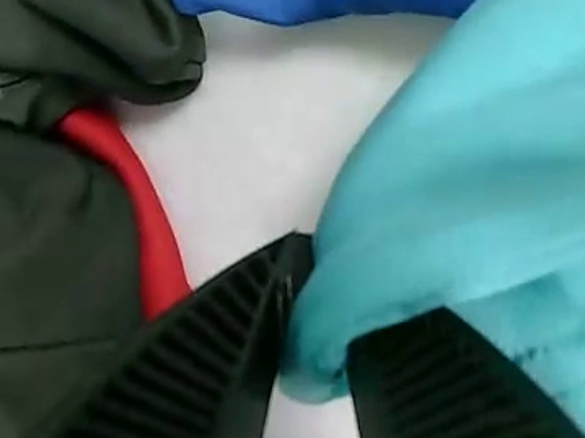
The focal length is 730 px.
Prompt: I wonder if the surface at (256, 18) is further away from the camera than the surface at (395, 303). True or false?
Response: true

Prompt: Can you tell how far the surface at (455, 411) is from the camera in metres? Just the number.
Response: 0.092

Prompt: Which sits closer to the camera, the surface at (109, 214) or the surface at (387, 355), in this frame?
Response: surface at (387, 355)

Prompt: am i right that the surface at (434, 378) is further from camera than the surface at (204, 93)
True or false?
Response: false

